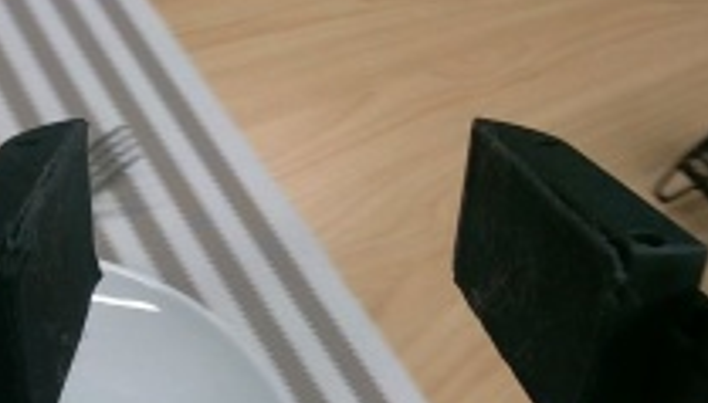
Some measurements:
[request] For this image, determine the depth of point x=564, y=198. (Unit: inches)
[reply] Around 3.5 in
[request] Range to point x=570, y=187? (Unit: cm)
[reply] Around 9.2 cm
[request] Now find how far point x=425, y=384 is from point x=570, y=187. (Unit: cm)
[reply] Around 22.9 cm
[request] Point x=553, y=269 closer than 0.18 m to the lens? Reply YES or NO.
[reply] YES
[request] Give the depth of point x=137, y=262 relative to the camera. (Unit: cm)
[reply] Around 29.2 cm
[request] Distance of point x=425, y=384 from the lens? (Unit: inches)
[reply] Around 12.1 in
